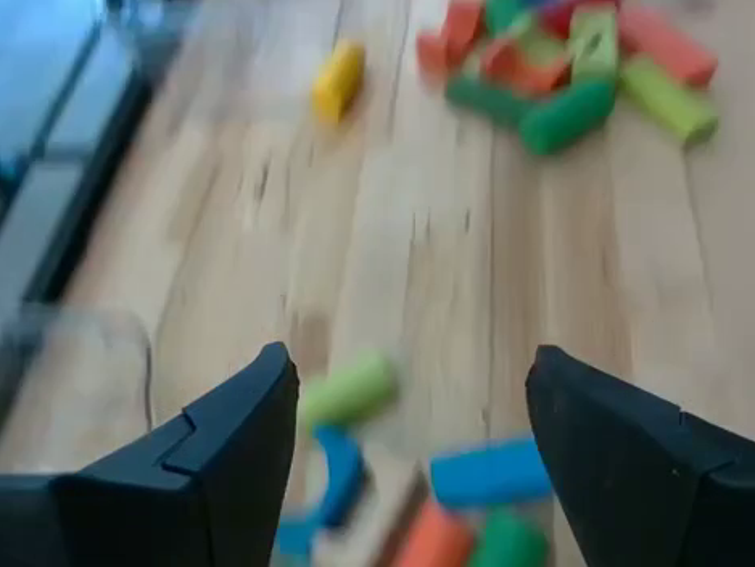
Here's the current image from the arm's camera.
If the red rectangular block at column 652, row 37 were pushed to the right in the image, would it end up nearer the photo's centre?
no
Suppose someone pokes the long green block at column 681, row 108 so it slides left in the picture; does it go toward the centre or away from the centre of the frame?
toward the centre
